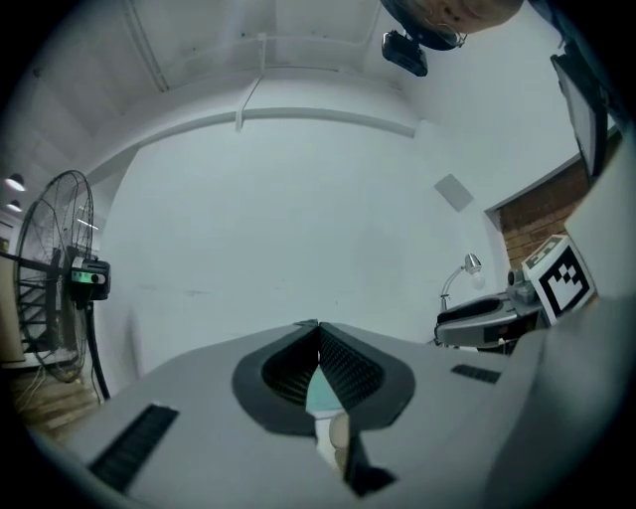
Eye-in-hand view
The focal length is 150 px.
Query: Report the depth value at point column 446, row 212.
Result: 0.712 m.
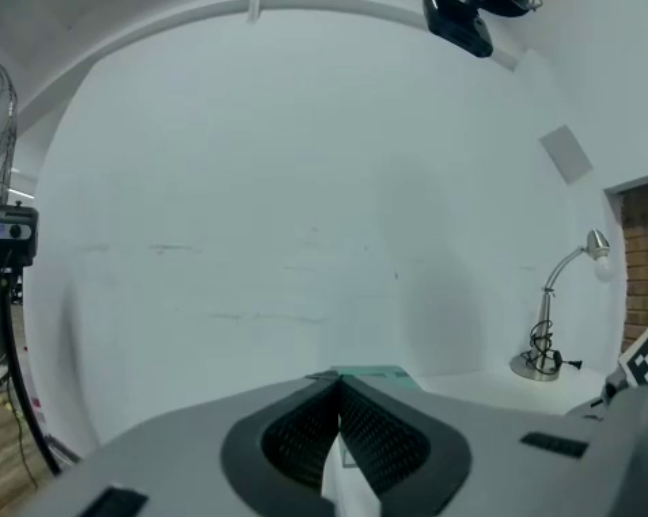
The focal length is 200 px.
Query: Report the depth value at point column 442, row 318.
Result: 0.444 m.
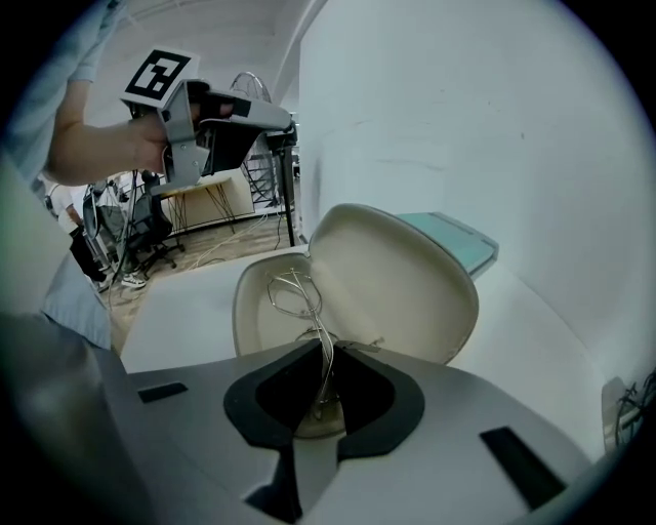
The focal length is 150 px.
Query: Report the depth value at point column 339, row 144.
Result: 0.651 m.
